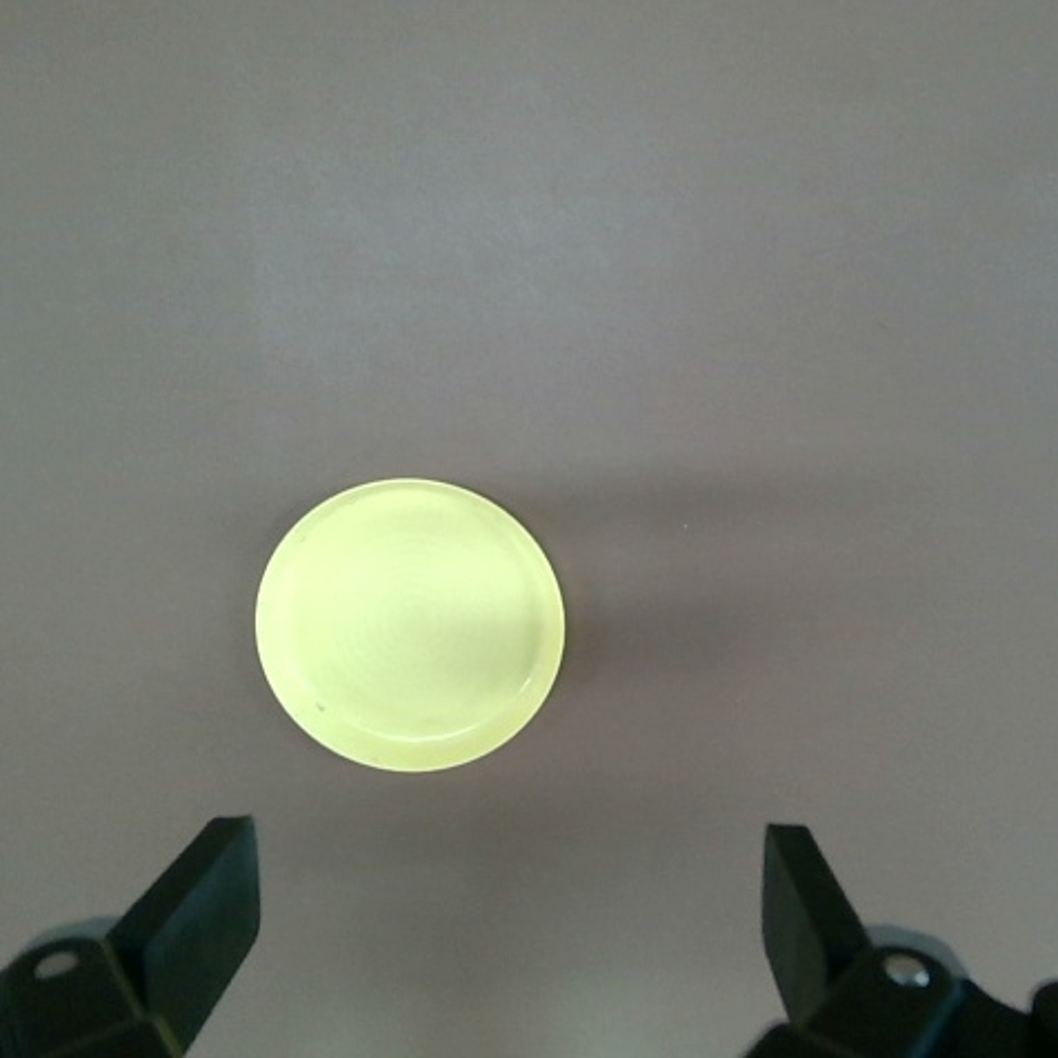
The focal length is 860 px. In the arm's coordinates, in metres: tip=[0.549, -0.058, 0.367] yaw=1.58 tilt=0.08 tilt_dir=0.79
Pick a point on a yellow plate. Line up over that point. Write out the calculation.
Yellow plate: pixel (407, 596)
Spot straight below the gripper: (517, 525)
Offset right in the image ≈ -0.068 m
Offset up in the image ≈ -0.045 m
Image right, in the arm's axes = (cos(yaw), sin(yaw)) = (cos(1.58), sin(1.58)) = (-0.009, 1.000)
Image up, in the arm's axes = (-sin(yaw), cos(yaw)) = (-1.000, -0.009)
Move = offset right * image right + offset up * image up = -0.068 * (-0.009, 1.000) + (-0.045) * (-1.000, -0.009) = (0.046, -0.068) m
Goal = tip + move = (0.549, -0.058) + (0.046, -0.068) = (0.595, -0.126) m
Length of the move = sqrt(0.046^2 + (-0.068)^2) = 0.082 m
Lined up before moving (within 0.02 m)? 0.082 >= 0.02, so no
